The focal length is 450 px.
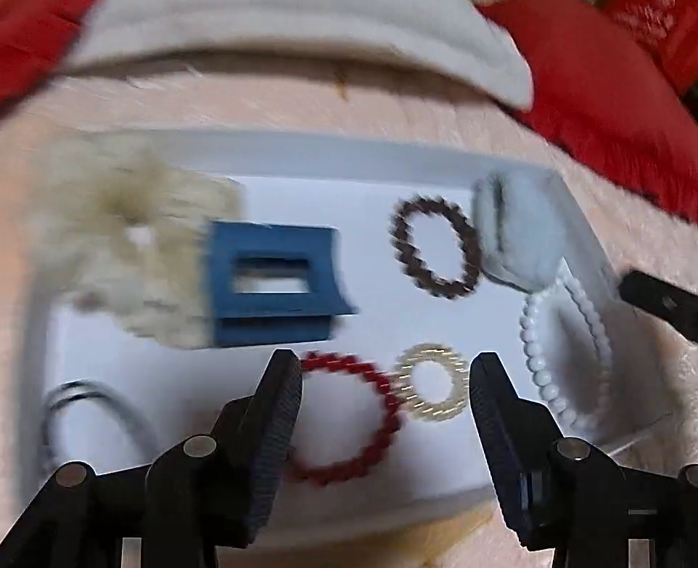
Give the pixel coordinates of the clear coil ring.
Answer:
[431, 383]

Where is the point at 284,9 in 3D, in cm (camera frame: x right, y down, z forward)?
(-5.1, -19.9, 28.1)

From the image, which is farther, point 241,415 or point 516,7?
point 516,7

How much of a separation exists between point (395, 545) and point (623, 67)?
0.510m

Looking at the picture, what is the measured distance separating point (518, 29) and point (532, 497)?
510 mm

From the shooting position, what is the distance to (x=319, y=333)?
217mm

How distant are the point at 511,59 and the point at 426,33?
0.093 meters

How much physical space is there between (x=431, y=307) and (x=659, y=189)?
0.339m

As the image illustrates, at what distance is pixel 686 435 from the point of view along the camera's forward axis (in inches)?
9.69

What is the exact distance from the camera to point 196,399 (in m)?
0.190

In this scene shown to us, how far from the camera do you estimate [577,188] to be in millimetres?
361

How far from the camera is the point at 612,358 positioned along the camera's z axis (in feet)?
0.852

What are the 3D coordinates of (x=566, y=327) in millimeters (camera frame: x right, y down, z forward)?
(142, 30, 269)

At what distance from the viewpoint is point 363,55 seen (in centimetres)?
32.4

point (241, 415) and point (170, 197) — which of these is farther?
point (170, 197)

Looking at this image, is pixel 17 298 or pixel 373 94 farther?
pixel 373 94

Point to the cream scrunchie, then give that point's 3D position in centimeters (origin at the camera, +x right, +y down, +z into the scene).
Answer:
(128, 248), at (-9.9, -1.5, 18.3)

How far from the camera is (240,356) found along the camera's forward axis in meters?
0.206

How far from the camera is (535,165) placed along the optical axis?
12.05 inches
